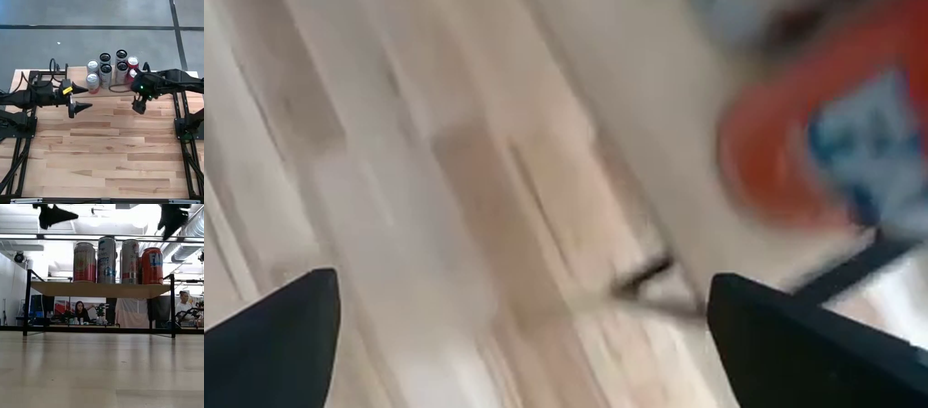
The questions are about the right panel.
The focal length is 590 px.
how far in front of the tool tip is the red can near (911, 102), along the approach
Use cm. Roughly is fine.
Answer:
3
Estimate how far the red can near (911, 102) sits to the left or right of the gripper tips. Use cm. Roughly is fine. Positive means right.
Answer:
+8
